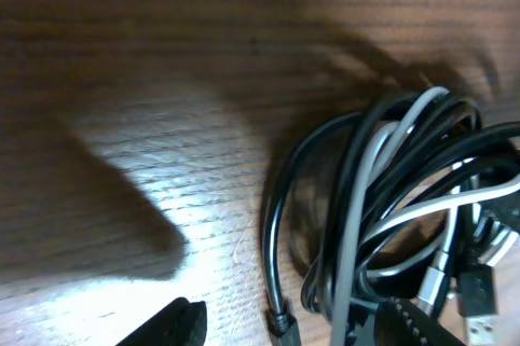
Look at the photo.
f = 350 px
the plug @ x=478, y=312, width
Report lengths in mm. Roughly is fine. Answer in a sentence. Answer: The physical width of the plug @ x=478, y=312 comes out to 16 mm.
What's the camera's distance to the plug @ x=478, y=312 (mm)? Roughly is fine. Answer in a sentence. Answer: As far as I can tell, the plug @ x=478, y=312 is 148 mm from the camera.
